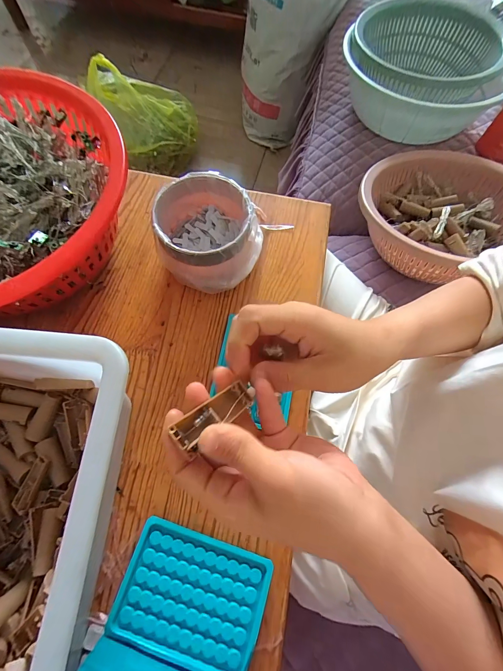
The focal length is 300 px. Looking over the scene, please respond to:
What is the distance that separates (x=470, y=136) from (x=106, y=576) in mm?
936

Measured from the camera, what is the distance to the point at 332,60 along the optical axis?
0.766 meters

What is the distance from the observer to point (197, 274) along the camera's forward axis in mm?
370

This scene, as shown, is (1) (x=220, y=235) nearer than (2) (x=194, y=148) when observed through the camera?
Yes

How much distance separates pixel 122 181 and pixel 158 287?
5.11 inches

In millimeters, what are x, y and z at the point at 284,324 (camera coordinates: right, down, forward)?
(19, -7, 177)

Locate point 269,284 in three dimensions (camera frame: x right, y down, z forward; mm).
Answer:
(25, -71, 415)

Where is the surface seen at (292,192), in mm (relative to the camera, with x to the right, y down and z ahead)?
(88, -309, 643)

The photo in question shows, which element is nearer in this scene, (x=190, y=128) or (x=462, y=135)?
(x=462, y=135)

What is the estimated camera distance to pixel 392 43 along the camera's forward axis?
24.62 inches

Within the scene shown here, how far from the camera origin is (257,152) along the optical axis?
123.1 centimetres

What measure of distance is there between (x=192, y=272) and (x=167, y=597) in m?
0.334

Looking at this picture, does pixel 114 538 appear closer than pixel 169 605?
No

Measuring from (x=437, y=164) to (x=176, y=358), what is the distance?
57.4 centimetres

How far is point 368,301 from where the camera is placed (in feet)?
1.452

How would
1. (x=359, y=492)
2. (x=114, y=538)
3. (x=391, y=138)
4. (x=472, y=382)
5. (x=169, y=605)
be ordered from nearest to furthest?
(x=359, y=492), (x=472, y=382), (x=169, y=605), (x=114, y=538), (x=391, y=138)

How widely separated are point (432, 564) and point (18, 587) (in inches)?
12.87

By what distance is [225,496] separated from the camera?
158mm

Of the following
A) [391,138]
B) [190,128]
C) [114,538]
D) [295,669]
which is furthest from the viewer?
[190,128]

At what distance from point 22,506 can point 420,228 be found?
63.5cm

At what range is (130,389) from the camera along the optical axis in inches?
13.90

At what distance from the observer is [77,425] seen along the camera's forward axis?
302 millimetres

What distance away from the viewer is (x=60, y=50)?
1294 millimetres
